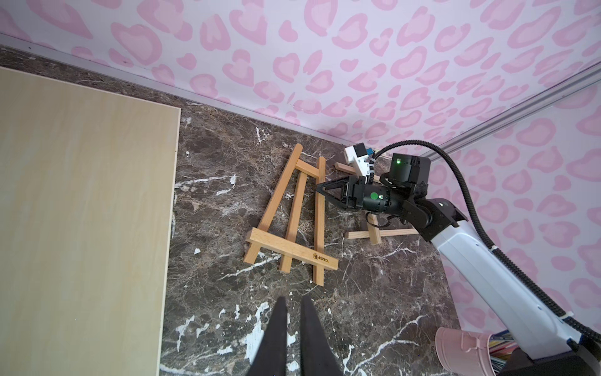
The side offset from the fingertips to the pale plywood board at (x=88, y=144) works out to 12.4 inches left.
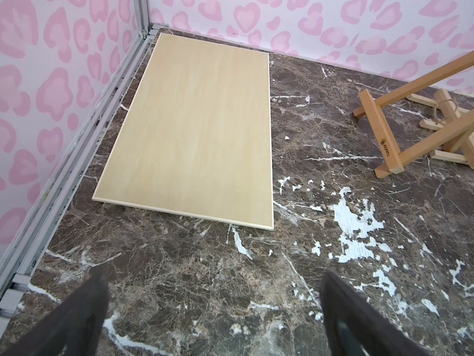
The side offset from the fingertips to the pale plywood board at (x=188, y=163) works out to 1.8 inches left.
